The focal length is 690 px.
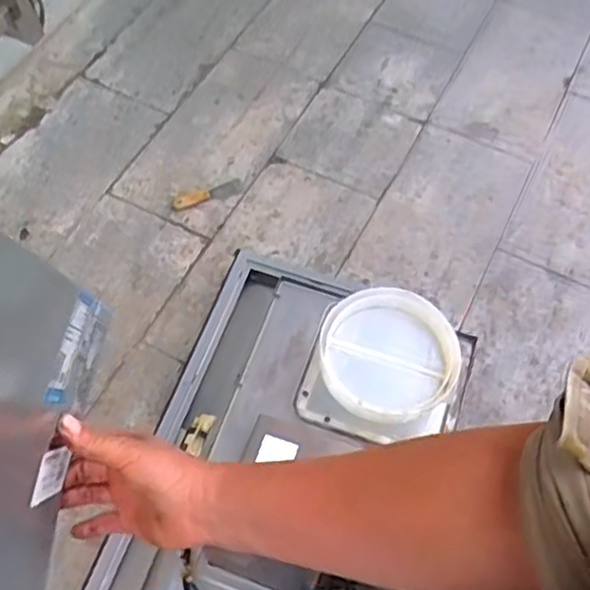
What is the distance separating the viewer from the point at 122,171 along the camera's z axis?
1847mm

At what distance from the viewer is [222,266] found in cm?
163.5

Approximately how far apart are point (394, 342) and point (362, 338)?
44 millimetres

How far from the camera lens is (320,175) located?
1848 millimetres

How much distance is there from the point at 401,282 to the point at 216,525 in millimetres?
1240

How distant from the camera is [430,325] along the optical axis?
944 mm

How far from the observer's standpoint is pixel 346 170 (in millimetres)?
1863

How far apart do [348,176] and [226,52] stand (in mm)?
687

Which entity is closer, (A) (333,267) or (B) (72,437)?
(B) (72,437)

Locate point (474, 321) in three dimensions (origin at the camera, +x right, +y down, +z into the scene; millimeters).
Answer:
(417, 60, 1591)

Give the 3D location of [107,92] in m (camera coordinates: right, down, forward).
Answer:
(-0.550, -0.595, 2.027)

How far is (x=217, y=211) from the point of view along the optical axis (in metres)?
1.75

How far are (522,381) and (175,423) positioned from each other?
752 mm

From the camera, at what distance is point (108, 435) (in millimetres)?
464

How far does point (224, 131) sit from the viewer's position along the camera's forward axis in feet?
6.37

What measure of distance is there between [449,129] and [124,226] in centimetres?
99.0

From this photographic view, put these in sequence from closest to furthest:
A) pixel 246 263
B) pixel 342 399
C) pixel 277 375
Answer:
pixel 342 399, pixel 277 375, pixel 246 263

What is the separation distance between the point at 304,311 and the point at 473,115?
133.3 centimetres

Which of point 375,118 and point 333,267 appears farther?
point 375,118

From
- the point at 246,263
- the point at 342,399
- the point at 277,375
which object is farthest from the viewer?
the point at 246,263

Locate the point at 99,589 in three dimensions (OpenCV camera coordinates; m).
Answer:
(-0.327, 0.492, 1.158)

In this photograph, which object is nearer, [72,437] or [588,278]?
[72,437]

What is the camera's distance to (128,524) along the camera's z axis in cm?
49.4
